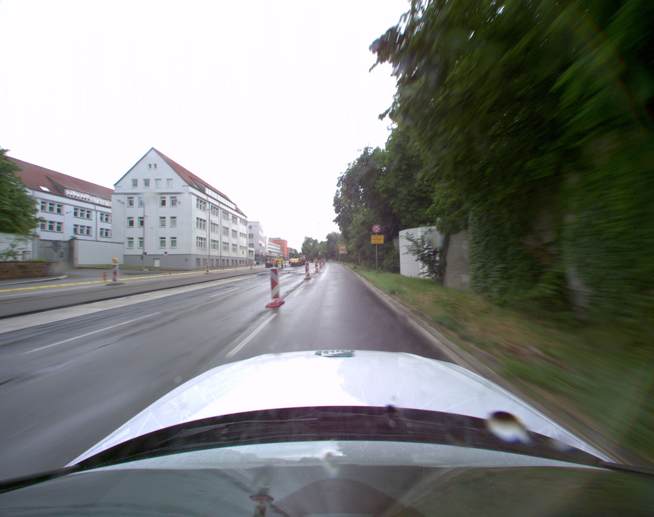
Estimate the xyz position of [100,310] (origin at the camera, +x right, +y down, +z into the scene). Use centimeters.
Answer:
(-748, 171, 793)

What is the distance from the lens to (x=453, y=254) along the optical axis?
12813mm

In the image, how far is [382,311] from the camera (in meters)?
7.02

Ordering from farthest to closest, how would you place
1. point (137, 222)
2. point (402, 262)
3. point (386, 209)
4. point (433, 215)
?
point (137, 222), point (386, 209), point (402, 262), point (433, 215)

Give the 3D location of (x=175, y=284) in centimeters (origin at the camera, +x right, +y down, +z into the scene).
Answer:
(-952, 163, 1489)

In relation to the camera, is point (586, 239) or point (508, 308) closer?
point (586, 239)

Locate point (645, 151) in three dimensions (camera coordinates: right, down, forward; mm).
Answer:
(4361, -1446, 3397)

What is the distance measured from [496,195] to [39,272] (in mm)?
35819

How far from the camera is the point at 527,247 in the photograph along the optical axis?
288 inches

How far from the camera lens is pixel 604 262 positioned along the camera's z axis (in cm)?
420

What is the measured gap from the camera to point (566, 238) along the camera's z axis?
202 inches

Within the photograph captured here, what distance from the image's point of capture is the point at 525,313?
4965mm

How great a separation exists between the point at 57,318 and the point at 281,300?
20.4ft

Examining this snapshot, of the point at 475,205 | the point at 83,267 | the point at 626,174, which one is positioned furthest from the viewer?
the point at 83,267

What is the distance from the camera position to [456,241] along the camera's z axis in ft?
41.2

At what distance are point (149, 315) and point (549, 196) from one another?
465 inches

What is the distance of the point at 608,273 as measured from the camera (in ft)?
13.7

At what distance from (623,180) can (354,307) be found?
19.7 ft

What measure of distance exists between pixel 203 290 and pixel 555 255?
46.9 feet

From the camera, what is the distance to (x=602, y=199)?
14.0 ft

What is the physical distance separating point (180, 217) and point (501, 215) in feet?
165

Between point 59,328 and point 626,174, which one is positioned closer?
point 626,174

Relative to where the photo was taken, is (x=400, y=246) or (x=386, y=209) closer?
(x=400, y=246)
